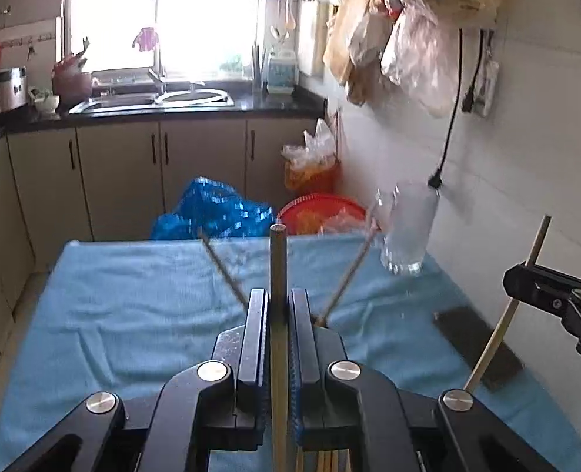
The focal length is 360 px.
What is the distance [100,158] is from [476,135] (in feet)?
4.527

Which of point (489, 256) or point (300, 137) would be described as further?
point (300, 137)

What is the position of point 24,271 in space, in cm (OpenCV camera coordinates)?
(-126.3, 20.1, 138.7)

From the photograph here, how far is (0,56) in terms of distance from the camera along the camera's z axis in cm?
132.8

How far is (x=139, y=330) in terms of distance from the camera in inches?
17.94

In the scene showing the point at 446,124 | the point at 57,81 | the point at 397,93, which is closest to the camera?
the point at 446,124

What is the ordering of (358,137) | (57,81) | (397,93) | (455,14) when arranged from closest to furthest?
(455,14) < (397,93) < (358,137) < (57,81)

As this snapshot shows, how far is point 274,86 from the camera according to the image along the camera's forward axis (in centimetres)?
179.3

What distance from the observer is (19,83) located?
115.0 centimetres

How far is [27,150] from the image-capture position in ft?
4.026

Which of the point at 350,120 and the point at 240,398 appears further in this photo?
the point at 350,120

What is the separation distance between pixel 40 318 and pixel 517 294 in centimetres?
56.4

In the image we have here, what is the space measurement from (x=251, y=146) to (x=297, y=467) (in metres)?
1.351

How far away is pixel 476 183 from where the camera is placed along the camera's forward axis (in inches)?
27.70

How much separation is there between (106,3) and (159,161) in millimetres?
1068

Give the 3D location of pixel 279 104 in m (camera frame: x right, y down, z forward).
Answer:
(-0.047, -0.587, 1.549)

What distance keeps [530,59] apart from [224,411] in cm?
71.2

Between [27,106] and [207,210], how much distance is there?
1.180 m

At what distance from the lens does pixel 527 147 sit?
0.550 meters

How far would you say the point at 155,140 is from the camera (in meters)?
1.379

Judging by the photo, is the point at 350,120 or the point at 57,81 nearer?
the point at 350,120

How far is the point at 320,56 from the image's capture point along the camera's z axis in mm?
1451

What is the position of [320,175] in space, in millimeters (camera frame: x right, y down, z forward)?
(114, -231, 1371)
